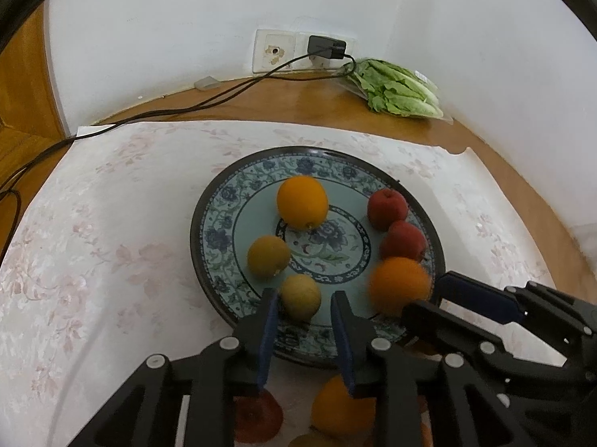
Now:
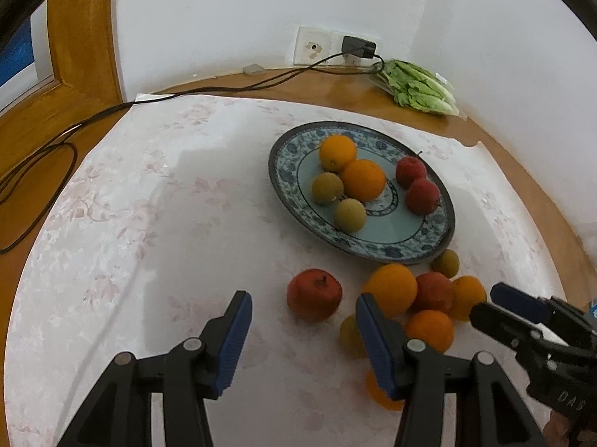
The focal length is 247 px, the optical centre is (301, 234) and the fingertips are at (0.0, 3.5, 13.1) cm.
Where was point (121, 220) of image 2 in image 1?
[50, 301]
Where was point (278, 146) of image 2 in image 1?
[208, 195]
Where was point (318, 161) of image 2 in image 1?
[264, 207]
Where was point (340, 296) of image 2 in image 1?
[282, 420]
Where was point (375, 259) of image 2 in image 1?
[330, 362]
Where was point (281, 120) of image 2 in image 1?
[227, 149]
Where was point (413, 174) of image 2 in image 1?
[390, 215]
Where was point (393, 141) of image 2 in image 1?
[364, 165]
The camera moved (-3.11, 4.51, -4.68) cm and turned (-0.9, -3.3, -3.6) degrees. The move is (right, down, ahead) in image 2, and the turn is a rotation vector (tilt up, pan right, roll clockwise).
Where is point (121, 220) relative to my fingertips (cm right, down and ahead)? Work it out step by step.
Same point in image 1: (50, 301)
Lens distortion: too large to triangulate
Depth ≈ 15.3 cm
Right of the camera ≈ -13.9 cm
Down from the camera ≈ -1.1 cm
Offset = (right, down, depth) - fingertips = (-13.9, -1.1, 15.3) - (0.0, 3.5, 13.1) = (-13.9, -4.6, 2.2) cm
Between the fingers? no
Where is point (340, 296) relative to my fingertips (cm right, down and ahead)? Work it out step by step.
Same point in image 1: (282, 420)
Lens distortion: too large to triangulate
Depth ≈ 13.0 cm
Right of the camera = (x - centre x) · depth / focal length = (340 - 301) · 13.0 / 247 = 2.1 cm
Down from the camera = (y - centre y) · depth / focal length = (296 - 234) · 13.0 / 247 = 3.3 cm
Offset = (right, down, depth) - fingertips = (2.1, 3.3, 13.0) - (0.0, 3.5, 13.1) = (2.1, -0.2, -0.1) cm
Between the fingers? maybe
